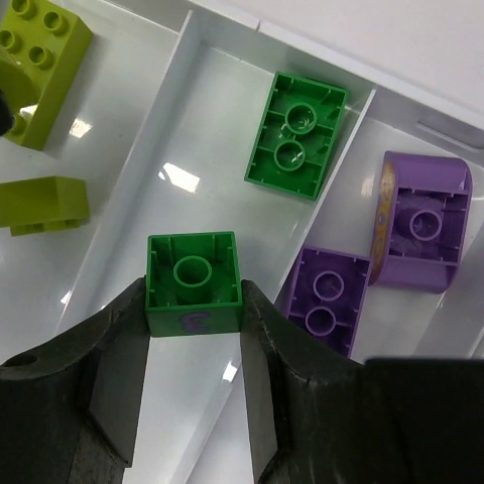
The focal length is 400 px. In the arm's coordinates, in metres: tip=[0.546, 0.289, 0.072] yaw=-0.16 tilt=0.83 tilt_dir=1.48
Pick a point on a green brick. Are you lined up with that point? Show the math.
Green brick: at (194, 294)
Spot straight below the gripper: (195, 289)
Gap right in the image ≈ 0.001 m
Gap up in the image ≈ 0.000 m
Image right, in the arm's axes = (cos(yaw), sin(yaw)) = (cos(-0.16), sin(-0.16)) = (0.987, -0.159)
Image up, in the arm's axes = (-sin(yaw), cos(yaw)) = (0.159, 0.987)
Move = gap right × image right + gap up × image up = 0.001 × (0.987, -0.159) + 0.000 × (0.159, 0.987) = (0.001, 0.000) m
Goal = tip + move = (0.546, 0.289) + (0.001, 0.000) = (0.547, 0.289) m
Distance to move = √(0.001² + 0.000²) = 0.001 m
Lined up (within 0.02 m)? 0.001 < 0.02, so yes
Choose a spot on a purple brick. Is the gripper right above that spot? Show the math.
Purple brick: at (324, 305)
Spot straight below the gripper: (195, 289)
Gap right in the image ≈ 0.054 m
Gap up in the image ≈ -0.012 m
Image right, in the arm's axes = (cos(yaw), sin(yaw)) = (cos(-0.16), sin(-0.16)) = (0.987, -0.159)
Image up, in the arm's axes = (-sin(yaw), cos(yaw)) = (0.159, 0.987)
Move = gap right × image right + gap up × image up = 0.054 × (0.987, -0.159) + (-0.012) × (0.159, 0.987) = (0.051, -0.020) m
Goal = tip + move = (0.546, 0.289) + (0.051, -0.020) = (0.597, 0.269) m
Distance to move = √(0.051² + (-0.020)²) = 0.055 m
Lined up (within 0.02 m)? 0.055 ≥ 0.02, so no
